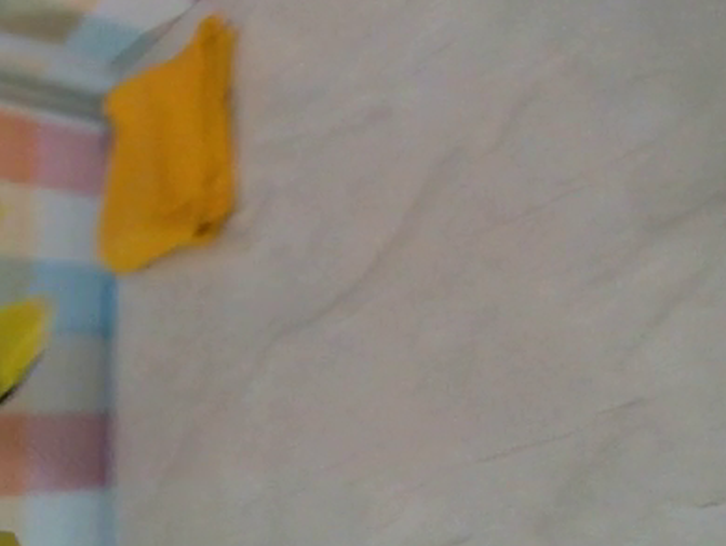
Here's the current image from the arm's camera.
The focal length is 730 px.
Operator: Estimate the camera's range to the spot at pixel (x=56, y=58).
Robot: 33.0 in
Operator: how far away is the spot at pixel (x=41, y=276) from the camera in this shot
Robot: 33.3 in
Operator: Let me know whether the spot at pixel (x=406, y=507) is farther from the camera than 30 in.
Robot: nope
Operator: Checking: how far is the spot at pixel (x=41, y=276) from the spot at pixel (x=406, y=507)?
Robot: 23.0 in
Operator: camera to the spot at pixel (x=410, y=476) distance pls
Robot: 17.4 in
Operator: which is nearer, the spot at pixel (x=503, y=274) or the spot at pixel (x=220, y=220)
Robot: the spot at pixel (x=503, y=274)
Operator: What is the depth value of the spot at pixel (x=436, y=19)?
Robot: 18.5 in
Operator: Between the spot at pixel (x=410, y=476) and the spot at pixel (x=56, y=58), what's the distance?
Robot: 25.9 in
